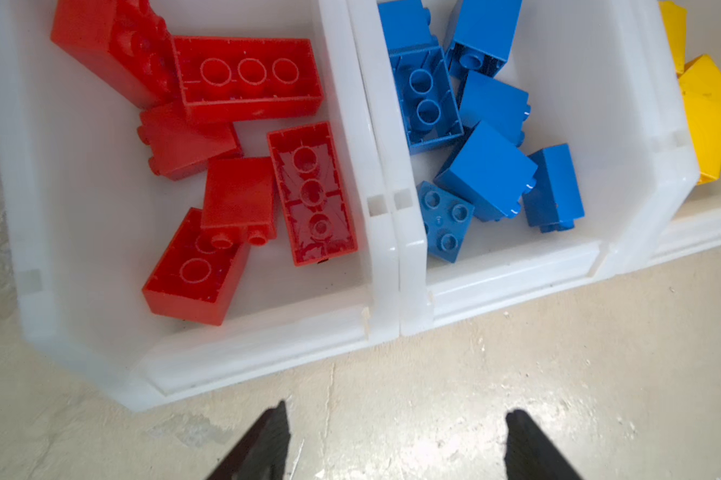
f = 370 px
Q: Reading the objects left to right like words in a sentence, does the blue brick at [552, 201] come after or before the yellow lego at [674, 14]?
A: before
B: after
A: A
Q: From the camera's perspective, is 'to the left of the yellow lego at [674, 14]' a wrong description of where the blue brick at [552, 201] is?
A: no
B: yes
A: A
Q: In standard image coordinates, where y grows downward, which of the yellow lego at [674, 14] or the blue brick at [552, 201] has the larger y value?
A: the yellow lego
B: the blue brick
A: B
